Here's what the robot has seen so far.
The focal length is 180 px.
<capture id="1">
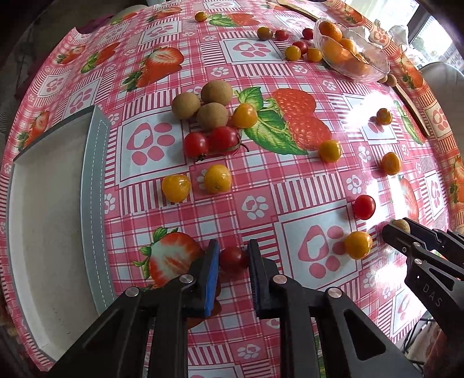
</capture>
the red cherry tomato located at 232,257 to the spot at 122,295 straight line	73 mm.
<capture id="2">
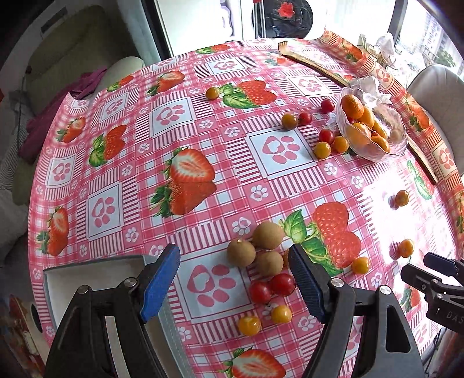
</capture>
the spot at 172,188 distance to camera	201 mm.
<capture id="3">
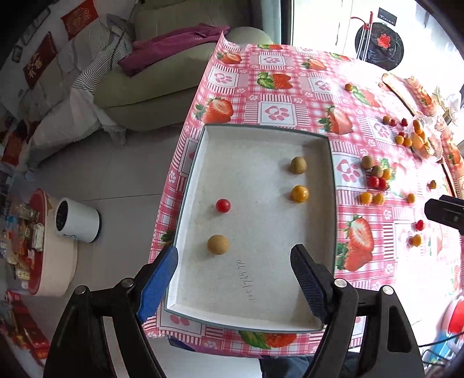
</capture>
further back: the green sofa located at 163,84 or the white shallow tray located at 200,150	The green sofa.
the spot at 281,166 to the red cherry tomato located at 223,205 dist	113 mm.
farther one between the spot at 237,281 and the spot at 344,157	The spot at 344,157.
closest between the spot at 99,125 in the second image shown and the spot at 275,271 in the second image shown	The spot at 275,271 in the second image shown.
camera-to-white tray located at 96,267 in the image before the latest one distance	155 mm.
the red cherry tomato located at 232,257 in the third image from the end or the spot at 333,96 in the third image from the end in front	The red cherry tomato located at 232,257 in the third image from the end.
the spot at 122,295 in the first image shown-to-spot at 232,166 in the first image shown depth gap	78 mm.
